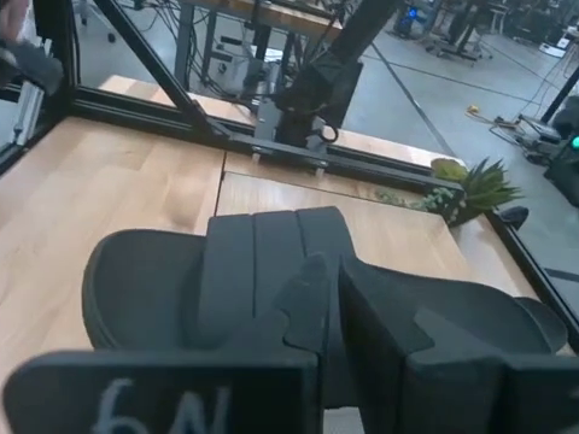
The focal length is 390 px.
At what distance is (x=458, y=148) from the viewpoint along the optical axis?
10.806 ft

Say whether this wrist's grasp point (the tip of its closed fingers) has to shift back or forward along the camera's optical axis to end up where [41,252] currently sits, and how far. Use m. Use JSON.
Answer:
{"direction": "forward", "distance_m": 0.281}

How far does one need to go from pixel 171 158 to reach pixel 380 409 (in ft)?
1.840

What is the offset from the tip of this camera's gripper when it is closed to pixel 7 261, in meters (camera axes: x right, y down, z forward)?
(-0.280, 0.024, 0.261)

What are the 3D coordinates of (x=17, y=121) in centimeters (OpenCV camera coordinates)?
(-36.1, -12.7, 51.4)

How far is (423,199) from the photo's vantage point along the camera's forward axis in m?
0.631

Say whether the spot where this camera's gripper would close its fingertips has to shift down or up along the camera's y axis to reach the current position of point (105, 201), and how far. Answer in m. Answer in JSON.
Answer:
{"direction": "up", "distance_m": 0.036}

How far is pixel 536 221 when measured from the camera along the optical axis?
2.708 metres

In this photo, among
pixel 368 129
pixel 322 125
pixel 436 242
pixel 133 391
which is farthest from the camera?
pixel 368 129

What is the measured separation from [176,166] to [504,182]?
48.8 cm

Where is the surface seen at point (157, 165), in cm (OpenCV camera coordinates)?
(-18.9, -7.4, 56.0)

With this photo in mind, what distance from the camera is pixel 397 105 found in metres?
3.638

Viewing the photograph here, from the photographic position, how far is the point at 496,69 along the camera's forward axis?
4741 millimetres

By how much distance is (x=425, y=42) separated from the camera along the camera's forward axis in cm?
511.5

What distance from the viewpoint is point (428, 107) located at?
3913mm

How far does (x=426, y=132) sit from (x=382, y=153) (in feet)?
9.044

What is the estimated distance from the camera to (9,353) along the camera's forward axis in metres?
0.306

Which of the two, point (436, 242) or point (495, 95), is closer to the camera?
point (436, 242)

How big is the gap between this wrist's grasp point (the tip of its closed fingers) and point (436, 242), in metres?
0.498

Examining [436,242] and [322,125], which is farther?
[322,125]

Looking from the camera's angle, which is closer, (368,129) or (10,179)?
(10,179)

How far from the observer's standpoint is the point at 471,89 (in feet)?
15.198

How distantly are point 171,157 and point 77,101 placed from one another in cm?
18.3

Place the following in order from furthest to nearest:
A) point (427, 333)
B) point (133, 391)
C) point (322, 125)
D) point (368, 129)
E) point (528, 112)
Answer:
1. point (528, 112)
2. point (368, 129)
3. point (322, 125)
4. point (427, 333)
5. point (133, 391)

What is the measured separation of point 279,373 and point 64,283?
15.68 inches

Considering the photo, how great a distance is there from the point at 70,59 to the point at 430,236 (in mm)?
587

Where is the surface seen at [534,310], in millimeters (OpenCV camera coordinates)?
(303, 115, 479)
